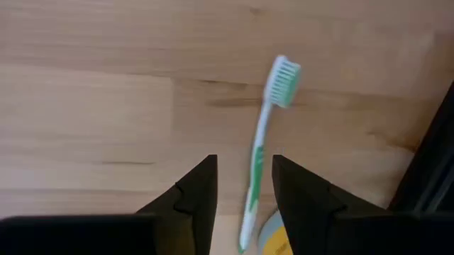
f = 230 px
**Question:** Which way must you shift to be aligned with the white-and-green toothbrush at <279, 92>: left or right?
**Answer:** right

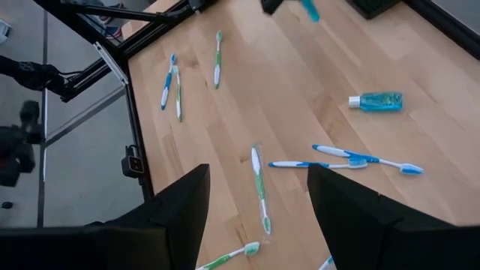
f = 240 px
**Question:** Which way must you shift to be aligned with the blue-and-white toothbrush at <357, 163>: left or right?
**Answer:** right

